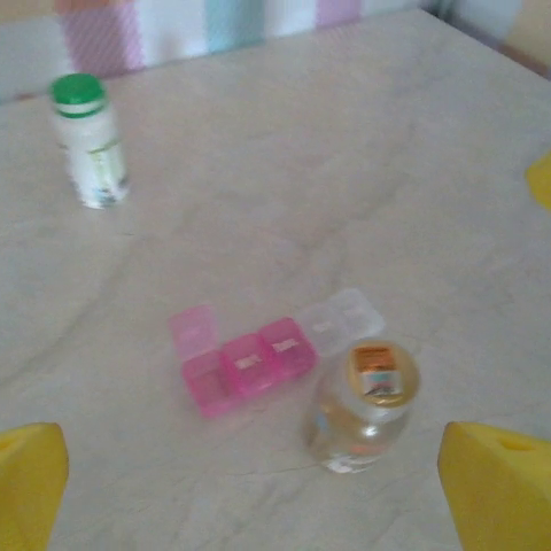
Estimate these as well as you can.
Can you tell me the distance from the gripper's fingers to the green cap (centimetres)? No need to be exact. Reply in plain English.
About 33 cm straight-line.
